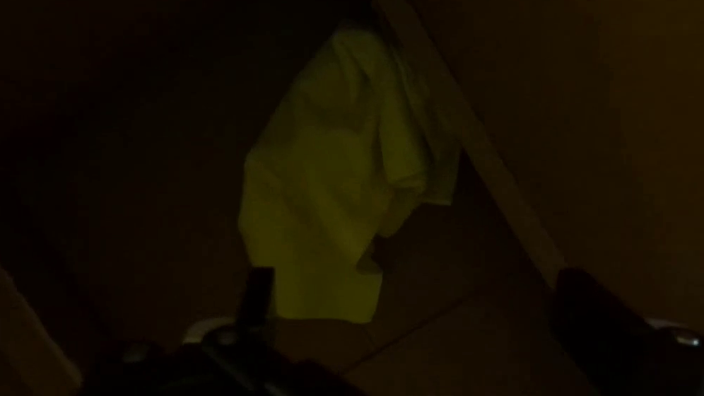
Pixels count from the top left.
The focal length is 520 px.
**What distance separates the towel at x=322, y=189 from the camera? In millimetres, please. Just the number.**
359

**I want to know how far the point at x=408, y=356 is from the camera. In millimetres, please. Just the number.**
421

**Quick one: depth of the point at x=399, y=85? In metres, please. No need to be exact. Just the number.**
0.34

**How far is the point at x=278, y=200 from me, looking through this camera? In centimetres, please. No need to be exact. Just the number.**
37

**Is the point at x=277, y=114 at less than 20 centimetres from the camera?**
nope

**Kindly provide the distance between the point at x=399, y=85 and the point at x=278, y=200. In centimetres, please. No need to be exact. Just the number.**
12

